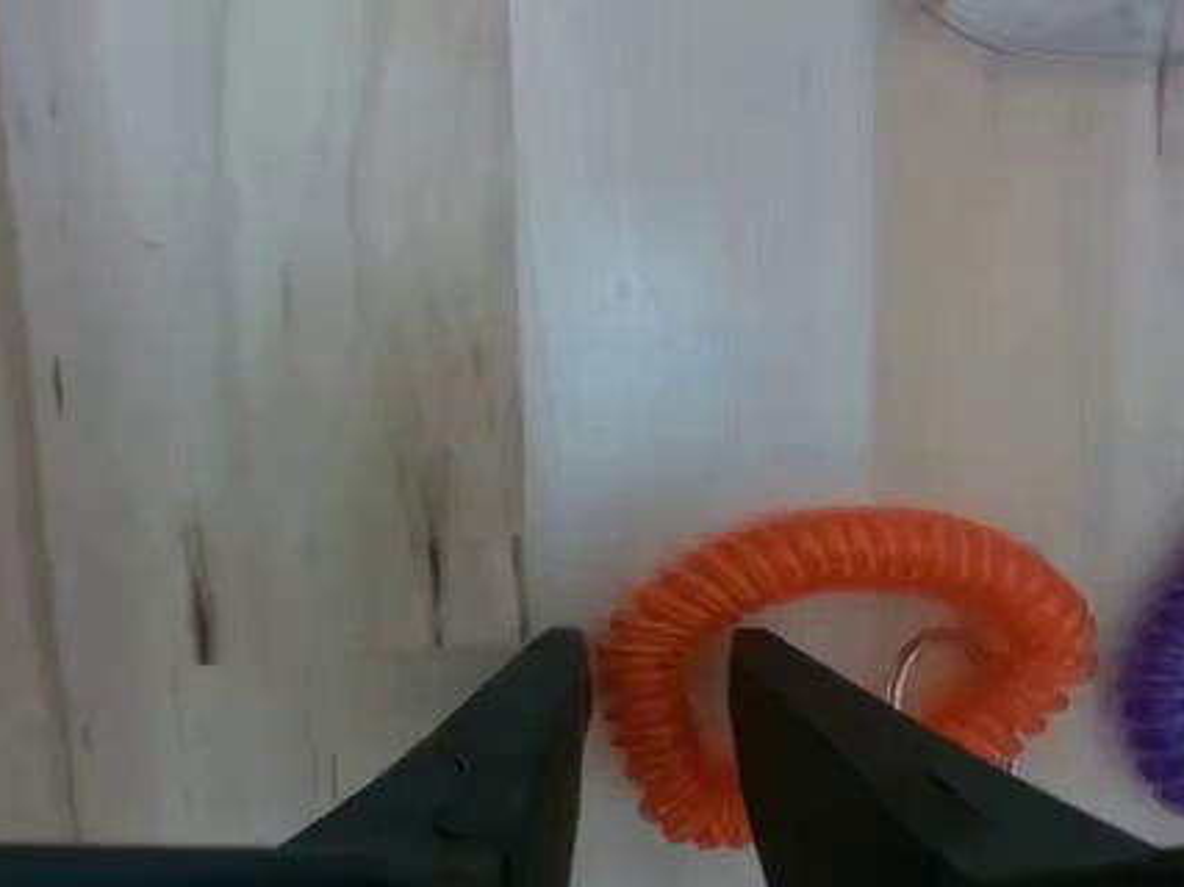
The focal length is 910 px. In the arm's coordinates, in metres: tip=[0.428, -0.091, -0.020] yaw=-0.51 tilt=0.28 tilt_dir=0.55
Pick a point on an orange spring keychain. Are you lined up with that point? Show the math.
Orange spring keychain: at (844, 558)
Spot straight below the gripper: (657, 657)
Offset right in the picture ≈ 0.016 m
Offset up in the picture ≈ 0.015 m
Picture right, in the arm's axes = (cos(yaw), sin(yaw)) = (cos(-0.51), sin(-0.51)) = (0.873, -0.488)
Picture up, in the arm's axes = (-sin(yaw), cos(yaw)) = (0.488, 0.873)
Move = offset right × picture right + offset up × picture up = 0.016 × (0.873, -0.488) + 0.015 × (0.488, 0.873) = (0.021, 0.005) m
Goal = tip + move = (0.428, -0.091) + (0.021, 0.005) = (0.449, -0.086) m
Distance to move = √(0.021² + 0.005²) = 0.022 m
Lined up (within 0.02 m)? 0.022 ≥ 0.02, so no
